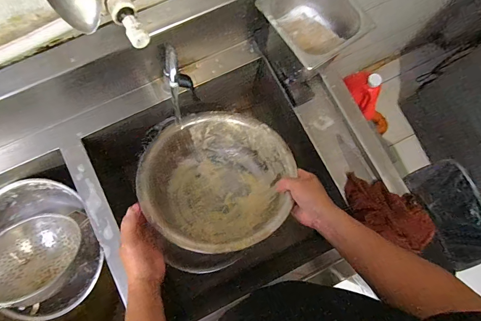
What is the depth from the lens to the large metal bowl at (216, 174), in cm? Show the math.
Edge pixels: (135, 177), (295, 176)
True size parallel to the image plane ≈ 34.2 cm
Size in the image = √((295 - 135)² + (177 - 176)²) = 160 px
Focal length ≈ 310 px
Depth = focal length · true size / size in the image = 310 · 34.2 / 160 = 66.3 cm
